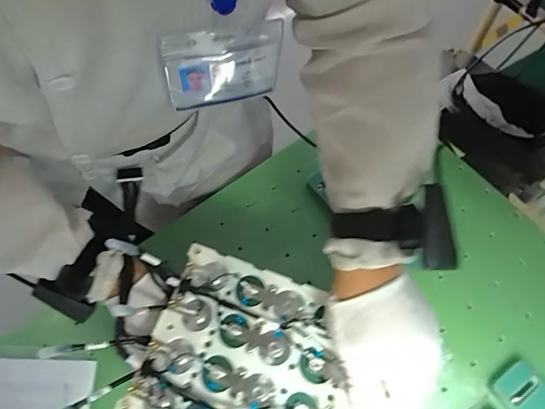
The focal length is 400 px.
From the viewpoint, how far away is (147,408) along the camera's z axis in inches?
14.93

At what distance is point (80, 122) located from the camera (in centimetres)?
35.1

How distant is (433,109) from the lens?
0.346 meters

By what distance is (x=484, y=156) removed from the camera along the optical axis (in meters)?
0.654

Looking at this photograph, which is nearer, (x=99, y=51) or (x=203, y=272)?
(x=99, y=51)

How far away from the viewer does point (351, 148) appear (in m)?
0.350

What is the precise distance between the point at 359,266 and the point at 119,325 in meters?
0.242

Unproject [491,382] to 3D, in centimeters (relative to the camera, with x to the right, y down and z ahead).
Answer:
(26.6, 21.7, 51.1)

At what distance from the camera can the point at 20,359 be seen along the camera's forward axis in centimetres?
53.5

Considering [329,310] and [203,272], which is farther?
[203,272]

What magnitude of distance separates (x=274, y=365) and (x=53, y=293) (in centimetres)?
25.8

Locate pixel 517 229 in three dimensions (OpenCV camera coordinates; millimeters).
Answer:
(351, 36, 599)

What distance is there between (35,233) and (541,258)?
634 mm

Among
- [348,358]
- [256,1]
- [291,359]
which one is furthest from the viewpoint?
[291,359]

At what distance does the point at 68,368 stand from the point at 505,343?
573mm

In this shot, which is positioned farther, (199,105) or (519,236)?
(519,236)

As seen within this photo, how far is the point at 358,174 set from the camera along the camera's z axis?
1.143 ft

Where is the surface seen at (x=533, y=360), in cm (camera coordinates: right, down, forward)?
(32.4, 19.5, 52.6)

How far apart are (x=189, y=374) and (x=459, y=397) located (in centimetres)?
33.8

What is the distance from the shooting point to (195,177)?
0.599 m

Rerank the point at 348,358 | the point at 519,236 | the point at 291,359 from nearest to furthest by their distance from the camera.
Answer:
1. the point at 348,358
2. the point at 291,359
3. the point at 519,236

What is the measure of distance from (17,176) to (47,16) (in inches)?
8.53

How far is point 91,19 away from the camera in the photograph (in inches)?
9.75
